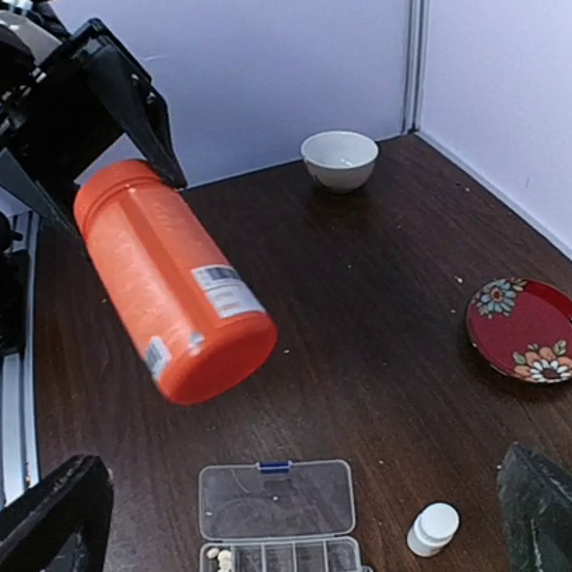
If I tell someone standing where the camera is to look right of the orange bottle at x=202, y=333 to find the white bottle at x=435, y=526, is that correct advice? -> yes
Towing the white bottle at x=435, y=526 and the orange bottle at x=202, y=333 away from the lens together, is the white bottle at x=435, y=526 the trailing one? -> no
If the image were flipped so that left becomes right, which side of the white bottle at x=435, y=526 would the orange bottle at x=202, y=333 be on, right or left? -> right
Assuming identical actual sizes, which would cover more pixels: the white bottle at x=435, y=526 or the orange bottle at x=202, y=333? -> the orange bottle
